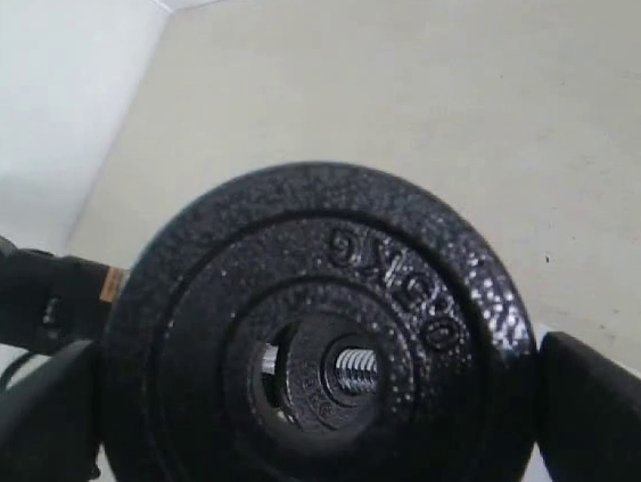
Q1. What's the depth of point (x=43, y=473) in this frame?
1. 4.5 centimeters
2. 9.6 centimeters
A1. 2. 9.6 centimeters

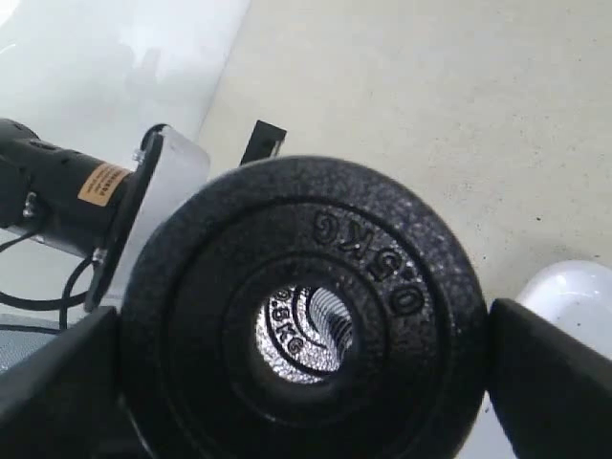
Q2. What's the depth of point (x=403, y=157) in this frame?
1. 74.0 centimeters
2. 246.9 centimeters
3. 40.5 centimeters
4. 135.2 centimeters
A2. 3. 40.5 centimeters

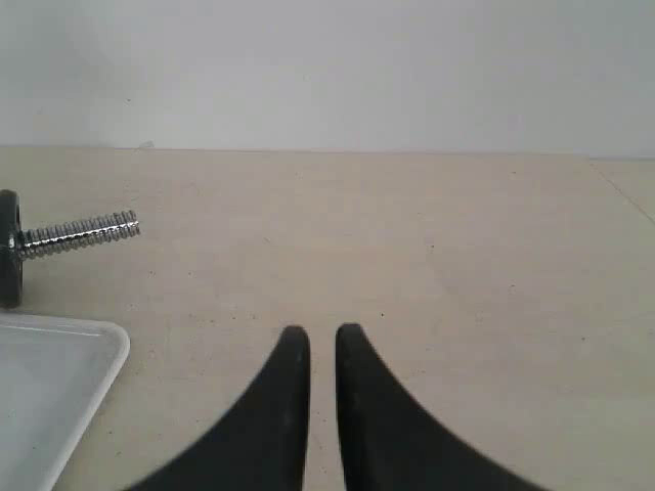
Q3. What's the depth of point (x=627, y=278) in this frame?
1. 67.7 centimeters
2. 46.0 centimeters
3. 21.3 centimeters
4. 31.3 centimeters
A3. 2. 46.0 centimeters

